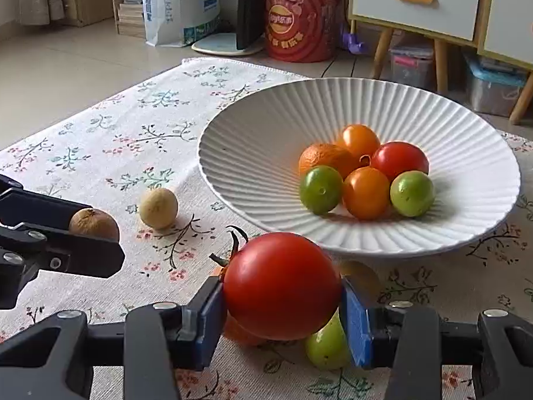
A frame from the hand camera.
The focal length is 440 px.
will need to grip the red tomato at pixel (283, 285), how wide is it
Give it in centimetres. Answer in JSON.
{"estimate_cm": 3.5}
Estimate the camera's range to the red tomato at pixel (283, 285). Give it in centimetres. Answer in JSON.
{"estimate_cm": 12.1}
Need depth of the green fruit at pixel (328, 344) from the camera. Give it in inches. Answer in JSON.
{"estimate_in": 7.1}
